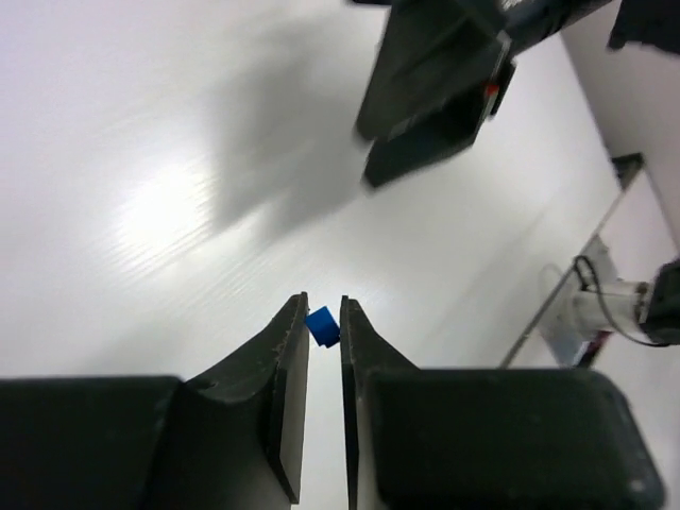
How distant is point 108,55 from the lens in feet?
0.95

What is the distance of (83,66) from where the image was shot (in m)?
0.28

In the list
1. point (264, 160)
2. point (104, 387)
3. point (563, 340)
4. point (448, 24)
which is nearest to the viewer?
point (104, 387)

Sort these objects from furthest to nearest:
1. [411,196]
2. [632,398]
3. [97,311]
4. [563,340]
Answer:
[632,398] → [563,340] → [411,196] → [97,311]

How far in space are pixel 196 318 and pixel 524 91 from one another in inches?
19.58

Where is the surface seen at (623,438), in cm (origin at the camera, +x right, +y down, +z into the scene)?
(2.1, 1.4, 3.0)

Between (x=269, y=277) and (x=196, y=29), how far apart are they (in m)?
0.20

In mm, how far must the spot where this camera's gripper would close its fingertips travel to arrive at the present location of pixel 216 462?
98

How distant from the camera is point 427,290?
1.419 ft

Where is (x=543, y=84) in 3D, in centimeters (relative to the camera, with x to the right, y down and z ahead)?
(27.7, -23.8, 57.3)

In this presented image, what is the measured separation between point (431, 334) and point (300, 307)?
0.32 m

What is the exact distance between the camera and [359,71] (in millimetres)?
406

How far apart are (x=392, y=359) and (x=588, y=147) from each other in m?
0.67

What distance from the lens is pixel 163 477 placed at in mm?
37

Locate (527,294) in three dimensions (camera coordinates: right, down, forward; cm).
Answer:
(23.1, 4.9, 52.1)

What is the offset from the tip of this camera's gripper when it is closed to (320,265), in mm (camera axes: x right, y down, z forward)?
(-14, -10, 219)

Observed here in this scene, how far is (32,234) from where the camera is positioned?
26.1 cm

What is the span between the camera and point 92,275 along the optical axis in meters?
0.28

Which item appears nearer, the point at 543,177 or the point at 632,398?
the point at 543,177

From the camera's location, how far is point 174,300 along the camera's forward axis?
0.30m

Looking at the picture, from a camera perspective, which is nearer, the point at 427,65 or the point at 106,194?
the point at 427,65

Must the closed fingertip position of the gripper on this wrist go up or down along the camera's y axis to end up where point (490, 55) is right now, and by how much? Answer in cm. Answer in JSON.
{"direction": "up", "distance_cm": 11.6}

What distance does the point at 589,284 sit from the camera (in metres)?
0.57

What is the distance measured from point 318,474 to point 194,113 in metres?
0.31

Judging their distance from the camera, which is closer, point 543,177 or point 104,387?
point 104,387

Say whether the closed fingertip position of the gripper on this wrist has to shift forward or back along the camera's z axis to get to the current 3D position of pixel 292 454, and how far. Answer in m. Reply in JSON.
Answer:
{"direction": "back", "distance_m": 0.053}

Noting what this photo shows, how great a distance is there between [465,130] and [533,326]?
352mm
